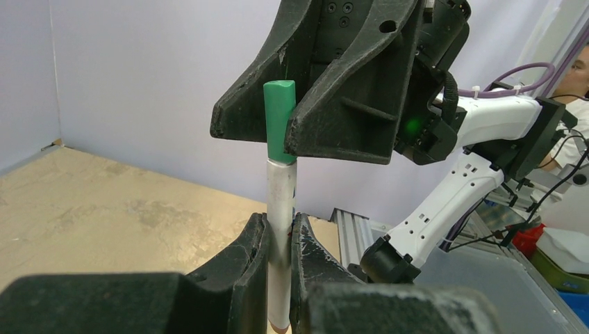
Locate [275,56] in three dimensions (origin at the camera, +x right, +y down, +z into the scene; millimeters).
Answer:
(-11, -52, 137)

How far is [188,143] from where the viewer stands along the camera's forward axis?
741 mm

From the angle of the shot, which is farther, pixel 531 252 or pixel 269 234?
pixel 531 252

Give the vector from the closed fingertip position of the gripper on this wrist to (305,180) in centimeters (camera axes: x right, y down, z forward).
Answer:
(2.4, 0.3, 62.4)

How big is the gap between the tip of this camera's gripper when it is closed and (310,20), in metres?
0.107

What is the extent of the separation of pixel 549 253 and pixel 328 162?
2.323 m

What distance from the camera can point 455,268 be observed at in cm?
74.2

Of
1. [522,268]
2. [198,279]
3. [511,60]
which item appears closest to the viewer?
[198,279]

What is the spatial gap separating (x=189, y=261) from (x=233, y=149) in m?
0.300

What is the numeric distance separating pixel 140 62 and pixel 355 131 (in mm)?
684

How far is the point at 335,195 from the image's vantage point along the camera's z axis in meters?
0.793

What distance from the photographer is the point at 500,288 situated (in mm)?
724

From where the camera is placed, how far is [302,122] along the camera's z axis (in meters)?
0.101

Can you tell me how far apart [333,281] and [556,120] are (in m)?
0.470

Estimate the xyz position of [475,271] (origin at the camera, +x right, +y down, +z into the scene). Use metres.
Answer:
(0.448, 0.257, 0.751)

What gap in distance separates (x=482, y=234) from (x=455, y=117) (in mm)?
816

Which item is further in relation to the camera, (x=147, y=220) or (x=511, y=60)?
(x=511, y=60)

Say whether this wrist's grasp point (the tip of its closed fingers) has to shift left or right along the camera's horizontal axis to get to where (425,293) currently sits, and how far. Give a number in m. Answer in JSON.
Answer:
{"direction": "right", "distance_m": 0.022}

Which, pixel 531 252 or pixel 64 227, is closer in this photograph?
pixel 64 227

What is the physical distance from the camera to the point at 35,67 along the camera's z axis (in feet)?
2.084

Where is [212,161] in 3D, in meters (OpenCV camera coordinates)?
(-0.218, -0.021, 0.758)

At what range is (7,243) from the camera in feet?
1.521

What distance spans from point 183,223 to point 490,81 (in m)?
0.742

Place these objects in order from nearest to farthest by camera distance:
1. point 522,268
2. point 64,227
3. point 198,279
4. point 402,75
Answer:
point 198,279 < point 402,75 < point 64,227 < point 522,268

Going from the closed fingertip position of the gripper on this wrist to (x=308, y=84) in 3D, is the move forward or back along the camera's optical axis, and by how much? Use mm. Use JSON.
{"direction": "forward", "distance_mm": 25}

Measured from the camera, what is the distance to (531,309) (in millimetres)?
683

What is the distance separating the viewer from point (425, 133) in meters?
0.264
